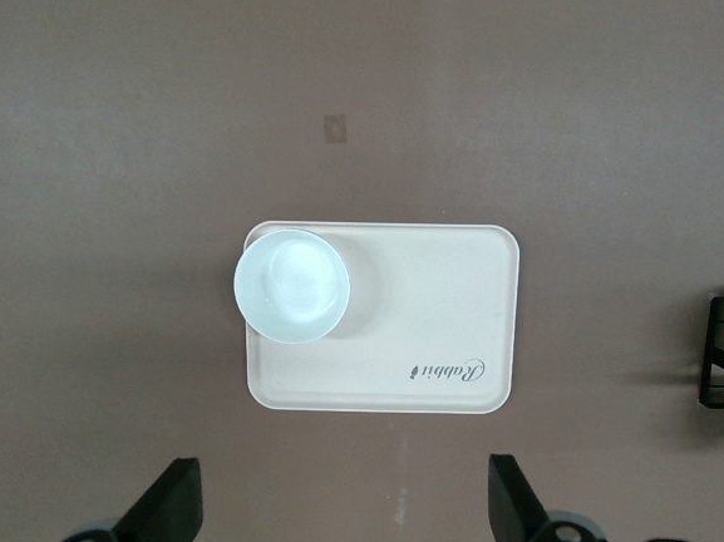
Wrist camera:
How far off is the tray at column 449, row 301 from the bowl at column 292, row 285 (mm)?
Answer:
The distance is about 179 mm.
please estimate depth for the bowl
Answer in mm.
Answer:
It's 541 mm away.
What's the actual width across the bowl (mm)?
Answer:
About 120 mm, judging by the image.
